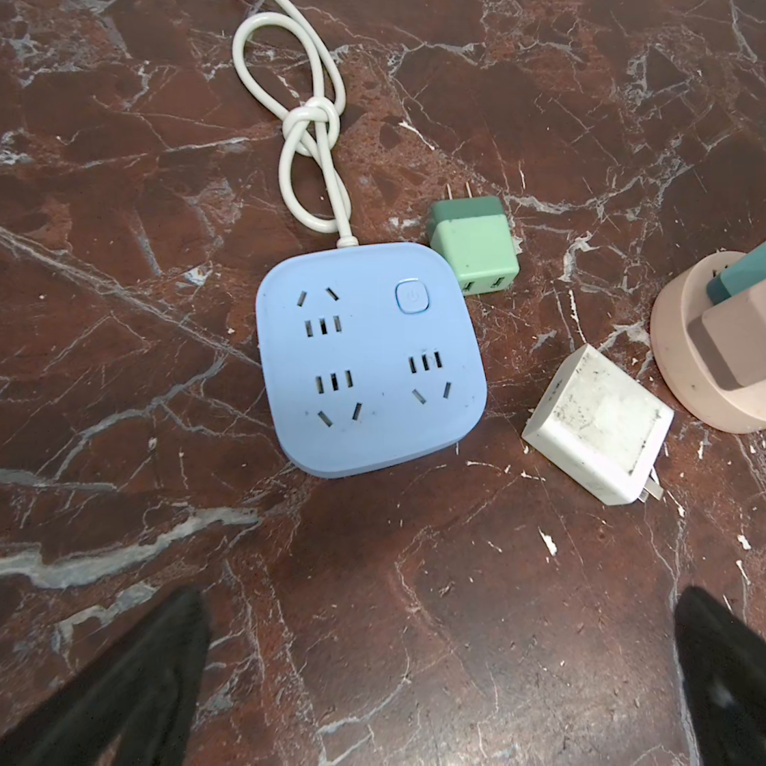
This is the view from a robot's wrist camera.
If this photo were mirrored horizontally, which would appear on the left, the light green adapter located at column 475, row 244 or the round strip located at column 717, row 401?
The round strip
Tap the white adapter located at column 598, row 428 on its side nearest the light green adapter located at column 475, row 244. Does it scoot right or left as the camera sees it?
Right
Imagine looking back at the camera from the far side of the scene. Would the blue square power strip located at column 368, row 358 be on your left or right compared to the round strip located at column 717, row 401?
Right
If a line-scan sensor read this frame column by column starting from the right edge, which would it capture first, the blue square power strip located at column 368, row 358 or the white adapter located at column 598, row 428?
The white adapter
